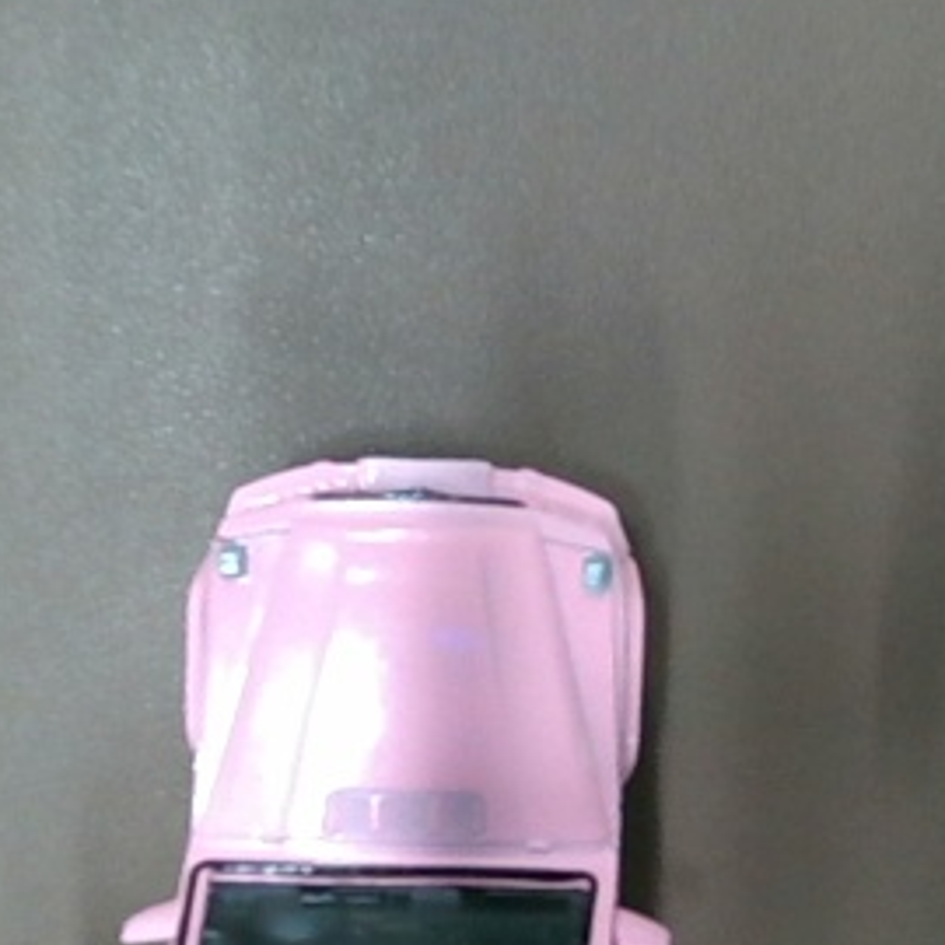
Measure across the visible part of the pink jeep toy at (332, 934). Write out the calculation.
True size ≈ 6.6 cm
Opposite edges: (124, 934), (663, 934)
Size in the image = 663 − 124 = 539 px
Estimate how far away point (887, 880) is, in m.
0.176
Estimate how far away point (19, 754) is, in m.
0.167
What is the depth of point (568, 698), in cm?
14.3
